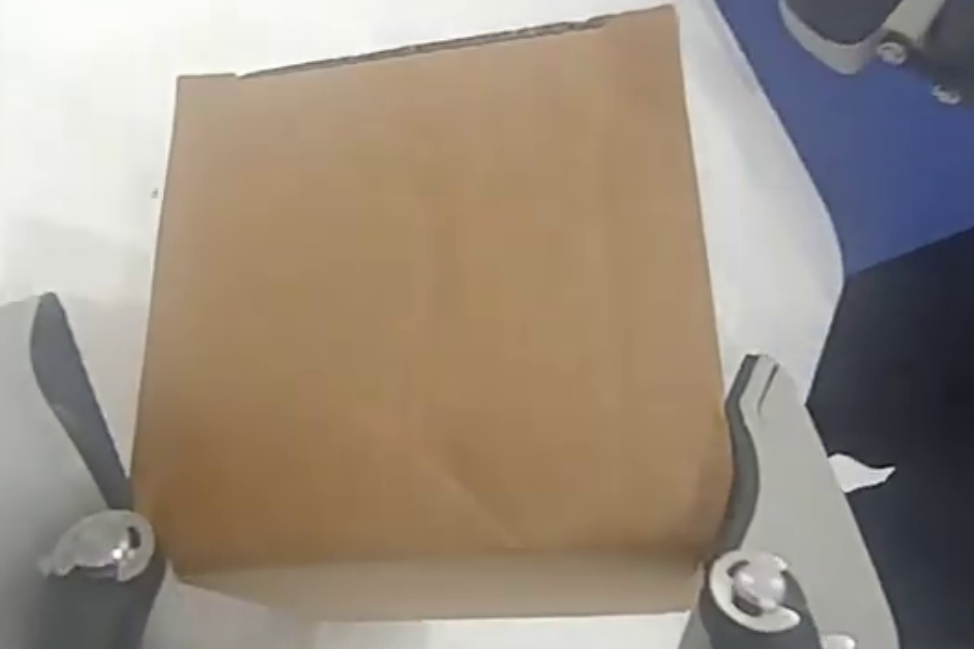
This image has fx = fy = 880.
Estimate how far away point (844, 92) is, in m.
0.526
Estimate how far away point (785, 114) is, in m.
0.548
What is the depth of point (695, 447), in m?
0.105
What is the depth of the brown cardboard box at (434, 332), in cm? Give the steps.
True size ≈ 7.4 cm
Edge pixels: (146, 362), (711, 304)
Apparent size = √((711 − 146)² + (362 − 304)²) = 568 px
Distance = focal length × true size / apparent size = 880 × 7.4 / 568 = 11.5 cm
